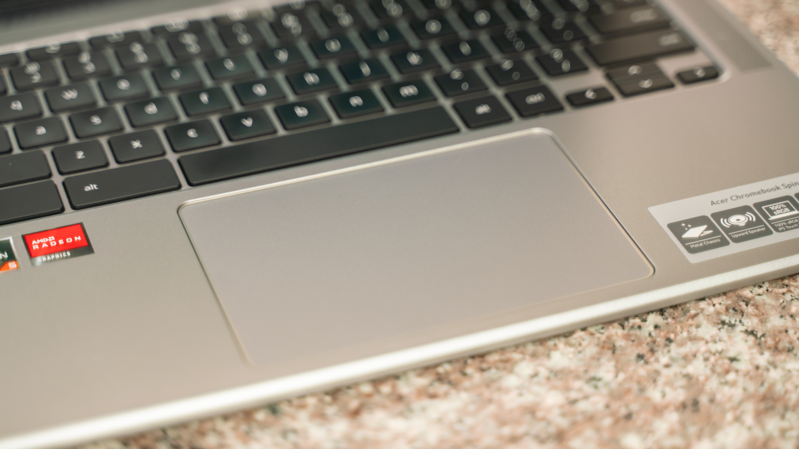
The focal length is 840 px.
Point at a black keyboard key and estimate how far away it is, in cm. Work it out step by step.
Pixel: (315, 147)
Endpoints: (183, 171), (451, 121)
Size in pixels = √((451 - 183)² + (171 - 121)²) = 273 px
Real size ≈ 9.1 cm
Depth = focal length × real size / size in pixels = 840 × 9.1 / 273 = 28.0 cm
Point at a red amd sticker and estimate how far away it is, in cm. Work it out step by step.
Pixel: (57, 244)
Endpoints: (28, 248), (88, 239)
Size in pixels = √((88 - 28)² + (248 - 239)²) = 61 px
Real size ≈ 1.8 cm
Depth = focal length × real size / size in pixels = 840 × 1.8 / 61 = 24.8 cm
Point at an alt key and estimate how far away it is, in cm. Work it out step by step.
Pixel: (481, 112)
Endpoints: (454, 109), (509, 116)
Size in pixels = √((509 - 454)² + (116 - 109)²) = 55 px
Real size ≈ 1.9 cm
Depth = focal length × real size / size in pixels = 840 × 1.9 / 55 = 29.0 cm
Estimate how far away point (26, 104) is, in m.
0.284
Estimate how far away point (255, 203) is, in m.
0.260
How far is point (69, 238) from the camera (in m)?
0.245
